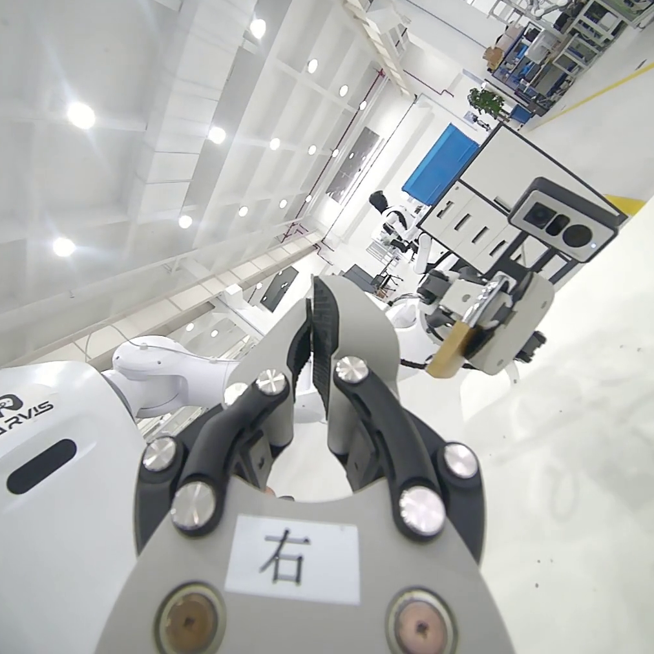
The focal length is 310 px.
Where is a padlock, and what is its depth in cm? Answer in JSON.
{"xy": [451, 354], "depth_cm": 16.2}
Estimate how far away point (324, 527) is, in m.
0.056
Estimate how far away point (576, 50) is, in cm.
382.6
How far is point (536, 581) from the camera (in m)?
0.244
